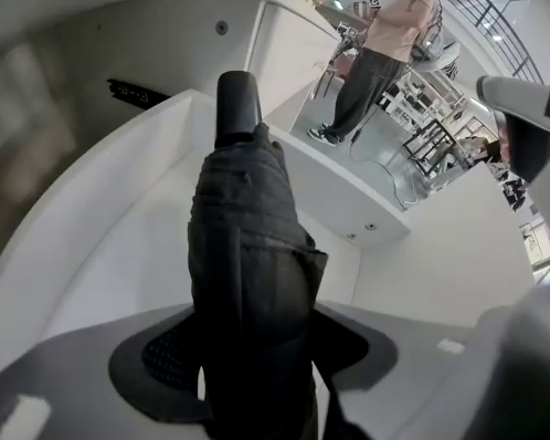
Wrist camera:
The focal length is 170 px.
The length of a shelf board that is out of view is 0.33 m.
**How far does the umbrella located at 245,263 lie from the point of view of this shot in cm?**
6.7

**At what distance from the camera does the surface at 374,300 appear in cm?**
15.9

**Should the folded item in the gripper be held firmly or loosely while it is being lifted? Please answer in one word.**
Firmly

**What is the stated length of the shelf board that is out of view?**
It is 0.33 m.

**What distance separates the surface at 327,284 from the camera in cm?**
18.4

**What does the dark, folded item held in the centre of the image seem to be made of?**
It appears to be made mainly of black fabric.

**Could you estimate how far the surface at 366,301 is from the camera in cm?**
16.8

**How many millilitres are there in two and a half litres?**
There are 2,500 millilitres in two and a half litres.

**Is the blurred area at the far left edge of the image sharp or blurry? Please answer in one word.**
Blurry

